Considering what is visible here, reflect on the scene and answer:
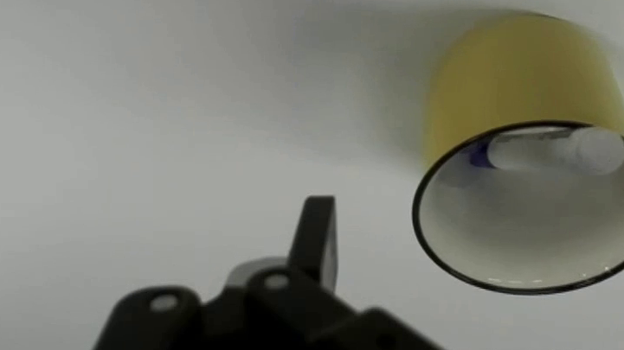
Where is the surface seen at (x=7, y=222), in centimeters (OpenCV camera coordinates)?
(-18.7, 2.9, 42.3)

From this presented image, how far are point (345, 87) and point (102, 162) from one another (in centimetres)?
15.1

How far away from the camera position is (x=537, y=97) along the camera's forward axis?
217 millimetres

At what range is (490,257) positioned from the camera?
0.272 m

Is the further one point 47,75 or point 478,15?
point 47,75

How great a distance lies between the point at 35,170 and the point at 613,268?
313 mm

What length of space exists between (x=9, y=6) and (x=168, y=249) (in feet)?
0.580

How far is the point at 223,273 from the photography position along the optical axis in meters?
0.434

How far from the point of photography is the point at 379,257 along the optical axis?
40.1cm

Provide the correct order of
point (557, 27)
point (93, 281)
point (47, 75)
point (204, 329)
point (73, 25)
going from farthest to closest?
point (93, 281) > point (47, 75) > point (73, 25) > point (557, 27) > point (204, 329)

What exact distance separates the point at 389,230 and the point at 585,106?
0.186 m

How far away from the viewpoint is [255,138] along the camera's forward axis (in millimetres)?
344

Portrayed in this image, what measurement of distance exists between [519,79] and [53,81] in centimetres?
23.2

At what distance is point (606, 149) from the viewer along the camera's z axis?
0.187 metres

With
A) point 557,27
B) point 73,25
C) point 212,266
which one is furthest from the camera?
point 212,266

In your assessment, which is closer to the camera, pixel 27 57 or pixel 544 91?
pixel 544 91

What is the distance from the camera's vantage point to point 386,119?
32.1cm

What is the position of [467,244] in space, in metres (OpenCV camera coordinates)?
(0.068, 0.030, 0.273)

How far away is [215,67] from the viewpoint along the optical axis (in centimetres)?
31.4

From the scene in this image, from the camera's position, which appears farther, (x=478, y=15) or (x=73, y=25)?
(x=73, y=25)

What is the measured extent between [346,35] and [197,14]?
0.223 feet

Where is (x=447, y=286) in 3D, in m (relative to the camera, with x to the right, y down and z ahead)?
(0.089, 0.073, 0.413)

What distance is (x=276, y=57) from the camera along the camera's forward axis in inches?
11.99
